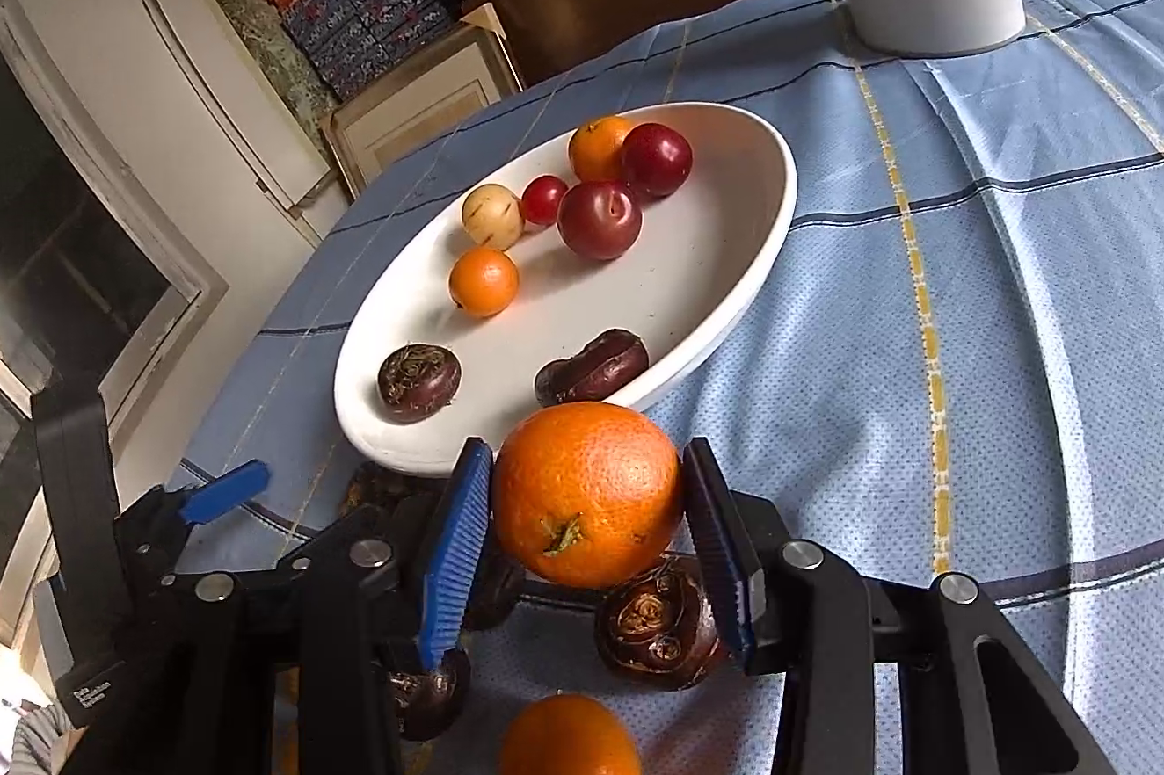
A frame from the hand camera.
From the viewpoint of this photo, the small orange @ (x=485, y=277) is 27.1 centimetres away.
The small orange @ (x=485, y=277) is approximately 3.6 centimetres in width.
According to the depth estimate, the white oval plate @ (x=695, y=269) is 23.5 centimetres from the camera.
